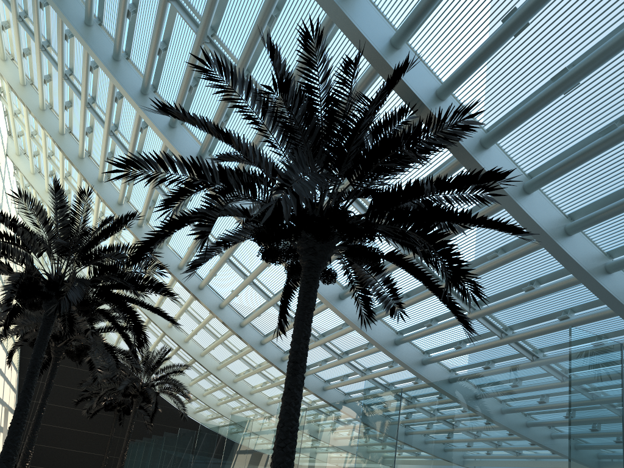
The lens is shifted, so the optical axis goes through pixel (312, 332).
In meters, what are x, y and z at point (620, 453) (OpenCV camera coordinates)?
(2.10, 0.82, 3.62)

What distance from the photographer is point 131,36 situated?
11926 mm

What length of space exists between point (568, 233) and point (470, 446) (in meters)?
4.78

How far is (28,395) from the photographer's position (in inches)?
404

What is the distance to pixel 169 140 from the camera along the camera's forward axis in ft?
40.7

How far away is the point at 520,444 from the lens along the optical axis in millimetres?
4492

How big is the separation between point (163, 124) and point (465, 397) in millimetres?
10307

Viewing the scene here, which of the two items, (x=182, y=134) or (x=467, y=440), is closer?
(x=467, y=440)

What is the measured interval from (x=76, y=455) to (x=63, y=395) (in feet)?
12.4

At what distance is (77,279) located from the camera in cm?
993

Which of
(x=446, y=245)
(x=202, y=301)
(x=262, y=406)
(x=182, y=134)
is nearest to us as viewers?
(x=446, y=245)

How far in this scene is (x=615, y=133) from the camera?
669 cm

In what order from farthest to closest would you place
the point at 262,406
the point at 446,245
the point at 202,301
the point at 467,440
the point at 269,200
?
the point at 262,406 > the point at 202,301 > the point at 269,200 > the point at 446,245 > the point at 467,440

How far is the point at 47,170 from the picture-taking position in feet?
69.0

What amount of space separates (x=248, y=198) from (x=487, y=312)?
649 cm

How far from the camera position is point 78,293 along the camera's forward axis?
9522mm

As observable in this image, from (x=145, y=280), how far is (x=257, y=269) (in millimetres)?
3615

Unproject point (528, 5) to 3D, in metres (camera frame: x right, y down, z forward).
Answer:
(2.50, -3.80, 6.15)

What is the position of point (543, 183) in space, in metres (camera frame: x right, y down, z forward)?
(3.38, -2.18, 7.75)

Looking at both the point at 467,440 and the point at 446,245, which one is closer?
the point at 467,440

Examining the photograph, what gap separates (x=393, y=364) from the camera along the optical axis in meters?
15.5

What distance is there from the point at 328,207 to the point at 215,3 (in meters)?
4.95
